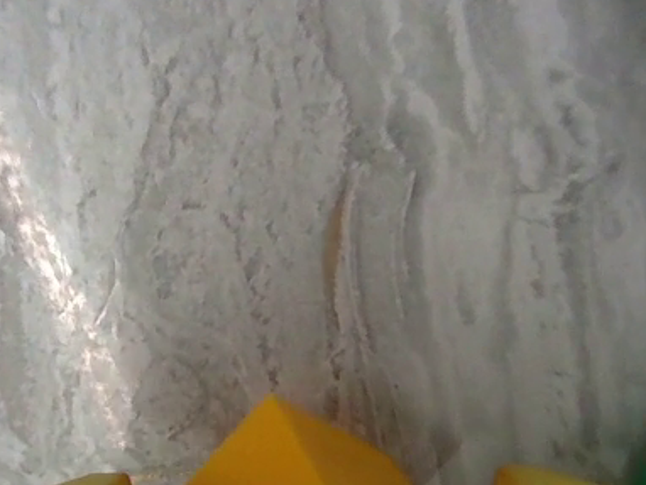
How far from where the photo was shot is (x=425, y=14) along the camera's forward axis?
107mm

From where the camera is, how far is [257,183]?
110 mm

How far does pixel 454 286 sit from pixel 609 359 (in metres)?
0.029

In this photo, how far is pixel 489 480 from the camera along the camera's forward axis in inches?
4.43

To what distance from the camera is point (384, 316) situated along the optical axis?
0.365 ft

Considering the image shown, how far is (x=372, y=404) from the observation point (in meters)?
0.112

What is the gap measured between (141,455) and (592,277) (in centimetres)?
8.3

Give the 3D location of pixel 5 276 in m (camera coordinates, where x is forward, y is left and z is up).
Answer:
(0.113, 0.055, -0.006)

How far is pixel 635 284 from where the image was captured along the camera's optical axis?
109 mm

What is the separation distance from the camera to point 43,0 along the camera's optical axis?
4.32 inches

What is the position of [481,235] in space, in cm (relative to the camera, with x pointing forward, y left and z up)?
(11.0, -2.6, 0.1)

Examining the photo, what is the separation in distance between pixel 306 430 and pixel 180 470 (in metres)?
0.031

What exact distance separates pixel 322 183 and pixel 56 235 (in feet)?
0.153

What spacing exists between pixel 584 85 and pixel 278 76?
1.95 inches

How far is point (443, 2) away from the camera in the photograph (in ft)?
0.352

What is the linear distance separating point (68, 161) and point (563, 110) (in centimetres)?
8.3

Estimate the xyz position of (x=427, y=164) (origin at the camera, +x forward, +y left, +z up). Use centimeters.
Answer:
(10.9, -1.7, 1.3)

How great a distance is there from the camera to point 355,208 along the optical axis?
0.110m
